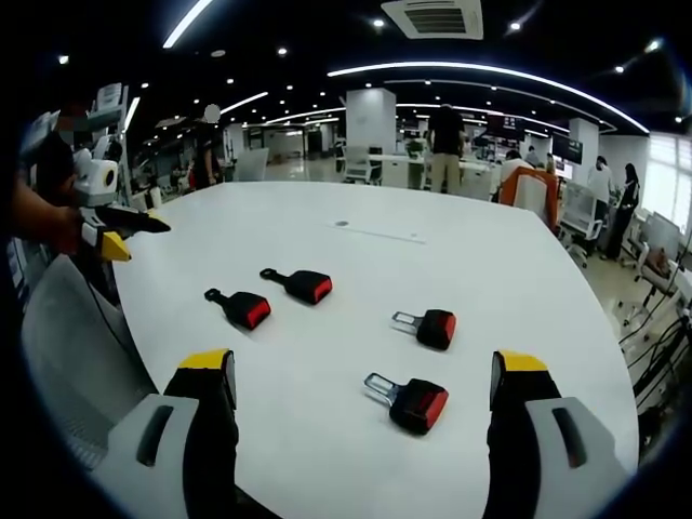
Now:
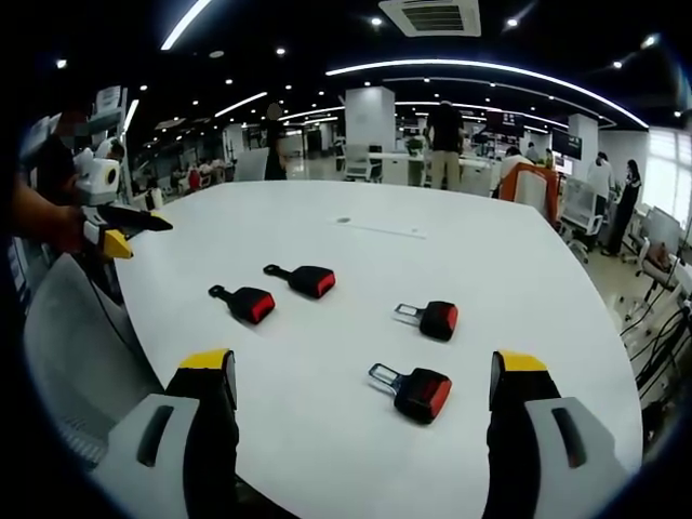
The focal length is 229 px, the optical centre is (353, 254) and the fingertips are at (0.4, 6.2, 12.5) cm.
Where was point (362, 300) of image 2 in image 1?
[359, 306]
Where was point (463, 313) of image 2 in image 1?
[461, 321]
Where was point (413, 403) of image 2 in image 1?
[409, 414]
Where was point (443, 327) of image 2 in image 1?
[441, 335]
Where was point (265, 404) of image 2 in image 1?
[262, 409]
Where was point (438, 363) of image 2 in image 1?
[435, 374]
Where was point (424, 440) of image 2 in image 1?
[419, 450]
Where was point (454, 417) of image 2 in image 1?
[451, 427]
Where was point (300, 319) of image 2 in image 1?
[296, 325]
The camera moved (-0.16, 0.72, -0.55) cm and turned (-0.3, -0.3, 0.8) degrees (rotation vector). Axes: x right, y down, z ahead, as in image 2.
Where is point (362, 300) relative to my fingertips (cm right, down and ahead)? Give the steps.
In image 1: (359, 306)
Lens distortion: small
Without the rotation = (359, 306) rotated by (0.3, 0.3, -0.8) degrees = (361, 305)
Disparity in y = 305 - 300 = 5 px, too small to triangulate
Depth by eye ~ 36.4 cm
Right of the camera = (x - centre x) * depth / focal length = (362 - 353) * 36.4 / 229 = 1.4 cm
Down from the camera = (y - centre y) * depth / focal length = (300 - 254) * 36.4 / 229 = 7.3 cm
Offset = (right, down, depth) - fingertips = (1.4, 7.3, 36.4) - (0.4, 6.2, 12.5) = (1.0, 1.1, 23.9) cm
Between the fingers? no
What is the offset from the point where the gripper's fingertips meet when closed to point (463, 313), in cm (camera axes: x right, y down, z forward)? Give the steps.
In image 1: (461, 321)
Lens distortion: too large to triangulate
Depth by eye ~ 31.8 cm
Right of the camera ~ 17.0 cm
Down from the camera ~ 9.2 cm
Offset = (right, down, depth) - fingertips = (17.0, 9.2, 31.8) - (0.4, 6.2, 12.5) = (16.6, 3.0, 19.3) cm
Between the fingers? no
